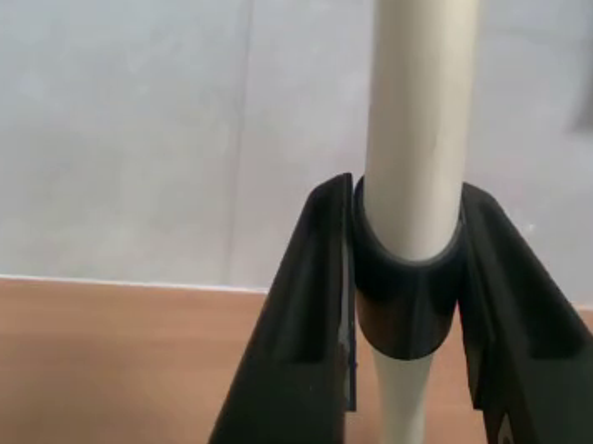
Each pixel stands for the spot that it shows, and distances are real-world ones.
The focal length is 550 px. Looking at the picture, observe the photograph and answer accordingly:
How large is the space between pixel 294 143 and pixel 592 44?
1.245 ft

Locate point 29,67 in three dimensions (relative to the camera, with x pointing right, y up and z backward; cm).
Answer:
(-27.2, 16.0, -59.2)

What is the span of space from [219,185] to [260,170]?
55mm

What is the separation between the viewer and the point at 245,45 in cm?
59.0

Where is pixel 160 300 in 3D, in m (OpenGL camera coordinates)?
(-0.171, -0.101, -0.720)

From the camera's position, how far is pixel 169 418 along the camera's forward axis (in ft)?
1.873

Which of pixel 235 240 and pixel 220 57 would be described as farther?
pixel 235 240

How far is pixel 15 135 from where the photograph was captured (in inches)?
24.91

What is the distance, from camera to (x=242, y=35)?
1.917 ft

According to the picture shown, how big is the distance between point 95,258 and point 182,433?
282 mm

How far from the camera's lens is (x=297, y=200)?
70.3 centimetres

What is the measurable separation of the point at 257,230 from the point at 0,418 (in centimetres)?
34.2

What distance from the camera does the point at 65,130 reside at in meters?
0.632

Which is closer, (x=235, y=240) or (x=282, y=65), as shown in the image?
(x=282, y=65)

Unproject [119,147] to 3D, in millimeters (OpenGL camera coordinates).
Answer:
(-200, 86, -648)

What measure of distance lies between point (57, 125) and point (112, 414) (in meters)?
0.316

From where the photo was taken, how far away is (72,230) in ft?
2.328

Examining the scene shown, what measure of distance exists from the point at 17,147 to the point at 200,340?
0.300m

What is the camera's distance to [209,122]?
2.090ft

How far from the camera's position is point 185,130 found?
641mm
